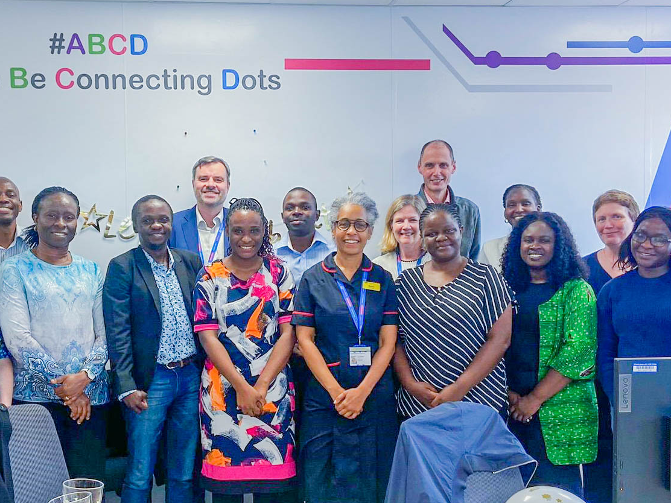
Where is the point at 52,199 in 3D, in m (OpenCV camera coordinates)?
(-1.33, -0.25, 3.54)

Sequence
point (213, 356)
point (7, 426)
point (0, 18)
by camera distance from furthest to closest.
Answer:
point (0, 18) → point (213, 356) → point (7, 426)

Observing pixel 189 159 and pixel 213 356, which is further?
pixel 189 159

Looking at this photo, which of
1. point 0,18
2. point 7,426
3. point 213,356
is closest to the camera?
point 7,426

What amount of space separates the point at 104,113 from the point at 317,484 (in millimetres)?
2502

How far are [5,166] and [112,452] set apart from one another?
5.84 feet

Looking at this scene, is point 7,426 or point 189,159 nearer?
point 7,426

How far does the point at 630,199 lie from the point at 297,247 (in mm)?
1871

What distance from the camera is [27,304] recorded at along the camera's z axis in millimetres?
3392

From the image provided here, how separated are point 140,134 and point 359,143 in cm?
133

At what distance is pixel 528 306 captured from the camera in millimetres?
3499

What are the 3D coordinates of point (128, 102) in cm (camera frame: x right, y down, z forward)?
(-123, -89, 449)

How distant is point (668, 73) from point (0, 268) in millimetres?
4253

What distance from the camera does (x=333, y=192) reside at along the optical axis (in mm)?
4741

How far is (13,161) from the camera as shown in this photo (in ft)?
14.4

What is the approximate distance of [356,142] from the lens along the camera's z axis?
474 centimetres

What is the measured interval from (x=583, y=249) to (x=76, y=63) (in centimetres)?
338

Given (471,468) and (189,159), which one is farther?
(189,159)

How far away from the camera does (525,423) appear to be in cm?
350

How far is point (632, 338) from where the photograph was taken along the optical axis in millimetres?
3352

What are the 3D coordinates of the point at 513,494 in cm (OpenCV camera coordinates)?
(54, 74, 241)

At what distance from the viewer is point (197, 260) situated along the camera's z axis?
380cm

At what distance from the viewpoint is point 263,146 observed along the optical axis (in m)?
4.66
